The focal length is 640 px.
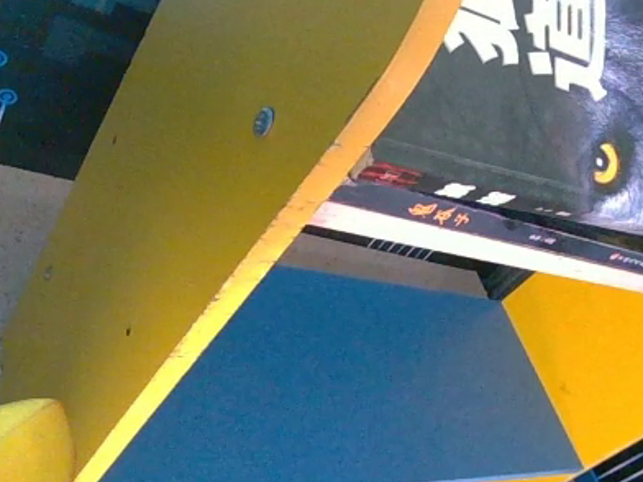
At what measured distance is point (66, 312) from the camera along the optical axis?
396 millimetres

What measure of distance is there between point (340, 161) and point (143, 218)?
15.1cm

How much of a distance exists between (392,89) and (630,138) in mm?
131

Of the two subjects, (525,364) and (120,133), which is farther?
(525,364)

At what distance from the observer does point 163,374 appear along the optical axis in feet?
0.876

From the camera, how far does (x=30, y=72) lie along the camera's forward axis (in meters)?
0.596

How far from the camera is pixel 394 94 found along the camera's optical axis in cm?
17.7

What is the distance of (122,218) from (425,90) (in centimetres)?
19.3

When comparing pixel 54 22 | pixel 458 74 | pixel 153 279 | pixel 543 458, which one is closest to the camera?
pixel 458 74

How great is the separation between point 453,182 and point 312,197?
46mm

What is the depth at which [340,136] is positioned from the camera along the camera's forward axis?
0.607ft

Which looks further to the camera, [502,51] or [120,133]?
[120,133]

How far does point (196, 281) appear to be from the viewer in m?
0.249

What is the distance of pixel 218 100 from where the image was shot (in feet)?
0.853

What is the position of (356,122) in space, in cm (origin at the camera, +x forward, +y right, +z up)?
(18.2, 1.0, 3.4)

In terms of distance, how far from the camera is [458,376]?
2.018 ft

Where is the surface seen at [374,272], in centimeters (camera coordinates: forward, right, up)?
(88.9, 7.5, -4.3)

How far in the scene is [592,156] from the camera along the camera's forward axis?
24.1cm

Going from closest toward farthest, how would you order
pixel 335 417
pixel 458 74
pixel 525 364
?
1. pixel 458 74
2. pixel 335 417
3. pixel 525 364

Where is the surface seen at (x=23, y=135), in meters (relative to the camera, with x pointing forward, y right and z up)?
(0.645, -0.297, 0.106)

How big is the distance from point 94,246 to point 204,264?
152 millimetres

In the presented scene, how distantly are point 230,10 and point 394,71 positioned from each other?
123mm

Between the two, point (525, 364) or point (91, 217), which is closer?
point (91, 217)
